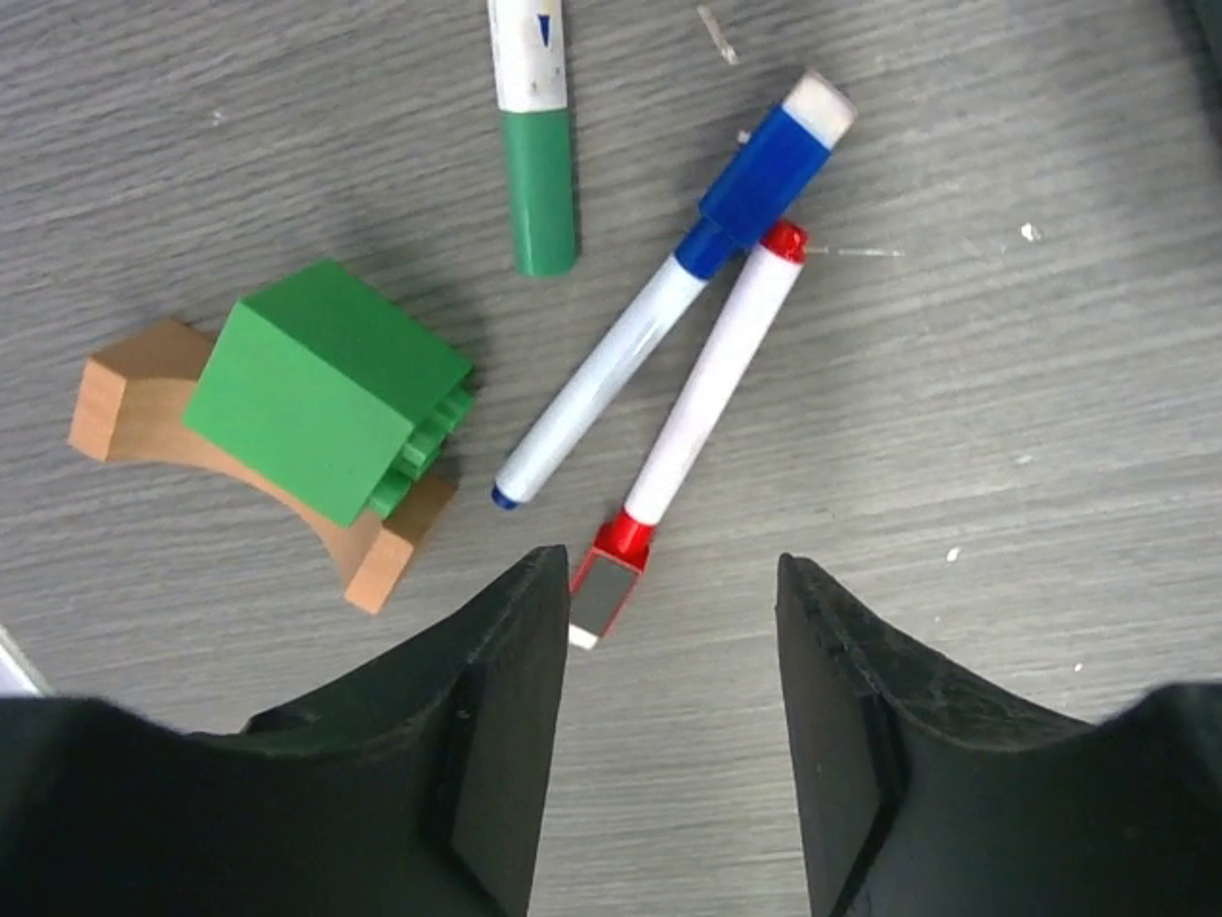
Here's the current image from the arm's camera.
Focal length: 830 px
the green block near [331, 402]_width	0.044 meters
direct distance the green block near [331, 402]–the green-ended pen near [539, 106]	0.067 meters
